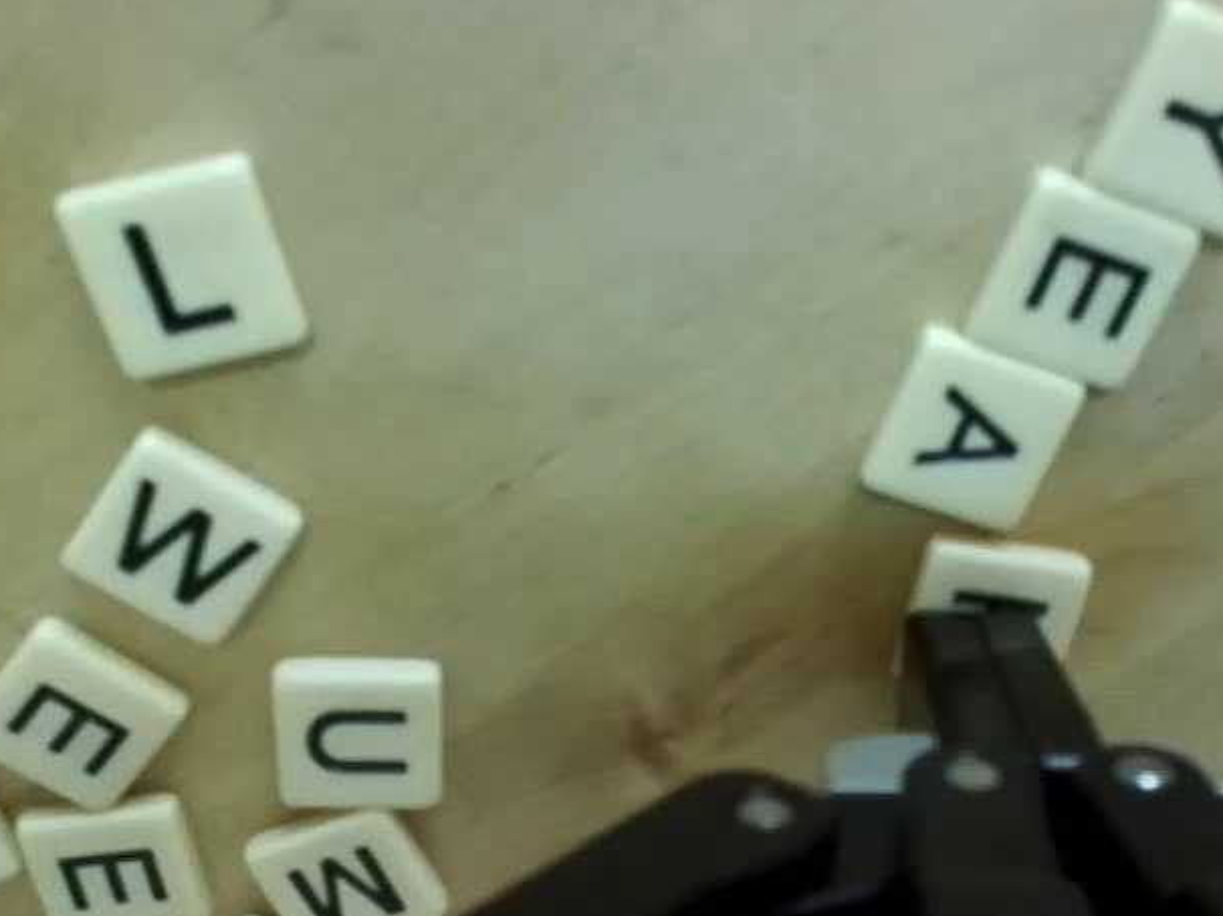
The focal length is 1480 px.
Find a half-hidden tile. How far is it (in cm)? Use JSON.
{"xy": [1008, 574], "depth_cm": 17.0}
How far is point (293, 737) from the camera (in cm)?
17.0
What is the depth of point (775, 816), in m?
0.119
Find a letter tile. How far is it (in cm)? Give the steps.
Position in the image: (184, 537)
Opposite edges: (101, 491), (265, 586)
Apparent size = √((265 - 101)² + (586 - 491)²) = 190 px
Physical size ≈ 1.9 cm
Distance from the camera = focal length × physical size / apparent size = 1480 × 1.9 / 190 = 14.8 cm
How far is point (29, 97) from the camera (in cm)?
13.8
